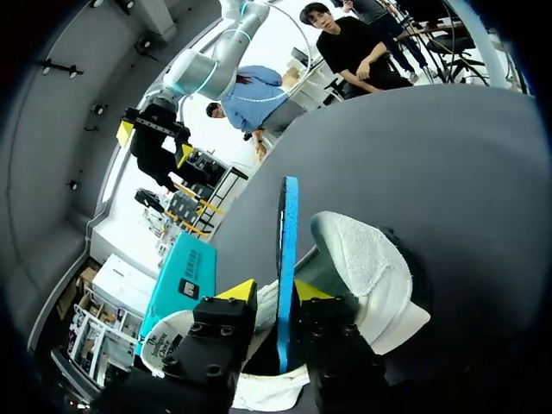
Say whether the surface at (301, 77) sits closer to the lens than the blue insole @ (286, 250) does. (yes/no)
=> No
